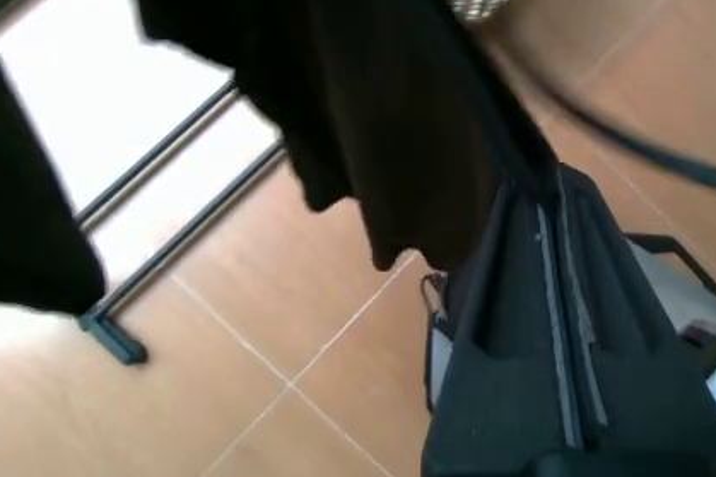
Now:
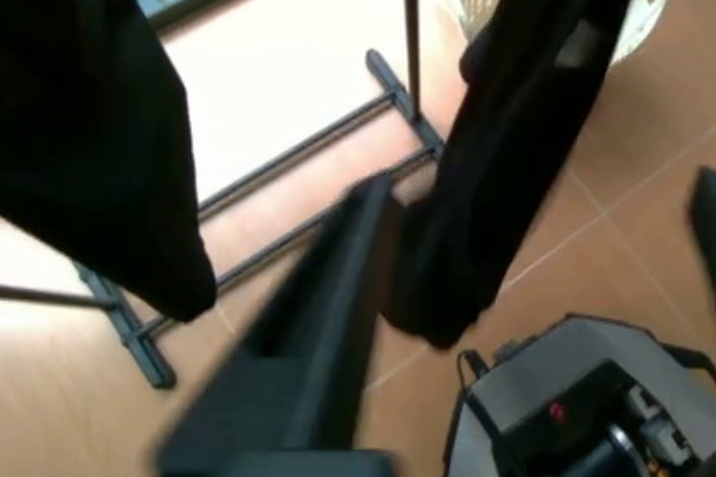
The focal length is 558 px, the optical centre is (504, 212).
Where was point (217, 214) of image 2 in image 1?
[148, 179]
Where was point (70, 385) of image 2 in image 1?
[41, 376]
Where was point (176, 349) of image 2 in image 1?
[141, 323]
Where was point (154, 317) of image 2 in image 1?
[109, 295]
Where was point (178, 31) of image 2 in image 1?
out of view
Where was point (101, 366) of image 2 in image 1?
[66, 354]
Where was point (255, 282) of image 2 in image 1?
[205, 245]
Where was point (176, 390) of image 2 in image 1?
[152, 362]
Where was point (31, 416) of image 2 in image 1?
[9, 412]
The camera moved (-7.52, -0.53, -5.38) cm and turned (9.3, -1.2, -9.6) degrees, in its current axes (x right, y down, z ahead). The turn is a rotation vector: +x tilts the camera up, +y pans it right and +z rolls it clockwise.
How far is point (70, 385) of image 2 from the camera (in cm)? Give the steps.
In image 1: (41, 376)
Lens distortion: small
Without the rotation = (41, 376) rotated by (-9.3, 1.2, 9.6) degrees = (8, 392)
Disparity in x = 8 − 70 = -62 px
Pixels from centre = 8 − 504 = -496 px
Depth = (focal length × move right − pixels from centre × move ahead) ÷ disparity = (558 × (-7.52) − (-496) × (-5.38)) ÷ (-62) = (-4196.16 − 2668.48) ÷ (-62) = -6864.64 ÷ (-62) = 110.7 cm
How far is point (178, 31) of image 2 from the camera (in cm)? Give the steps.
In image 1: out of view, so can't triangulate
Depth ≈ 127.8 cm
